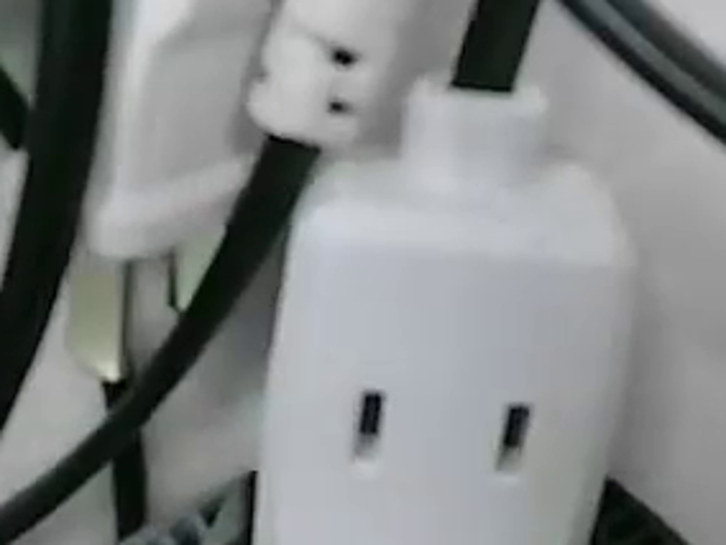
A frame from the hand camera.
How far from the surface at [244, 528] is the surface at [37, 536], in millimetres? Around 33mm.
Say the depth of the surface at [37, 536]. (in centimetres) Around 13.4cm.
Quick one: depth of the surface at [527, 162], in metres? Around 0.100m.
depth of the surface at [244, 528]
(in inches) Around 4.5in.
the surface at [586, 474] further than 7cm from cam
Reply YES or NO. YES.
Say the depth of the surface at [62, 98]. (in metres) Around 0.094m.
